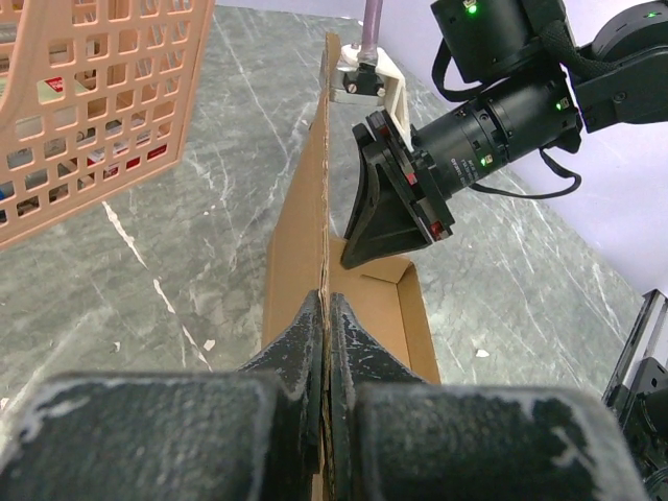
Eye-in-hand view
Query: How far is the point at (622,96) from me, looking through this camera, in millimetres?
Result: ~238 millimetres.
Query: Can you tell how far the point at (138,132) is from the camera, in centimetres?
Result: ~29.9 centimetres.
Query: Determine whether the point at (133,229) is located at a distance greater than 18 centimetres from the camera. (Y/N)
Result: Y.
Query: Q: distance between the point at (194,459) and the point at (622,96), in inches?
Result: ~11.6 inches.
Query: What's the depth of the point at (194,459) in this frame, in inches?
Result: ~1.3 inches.
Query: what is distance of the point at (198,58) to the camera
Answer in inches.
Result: ~11.7 inches.
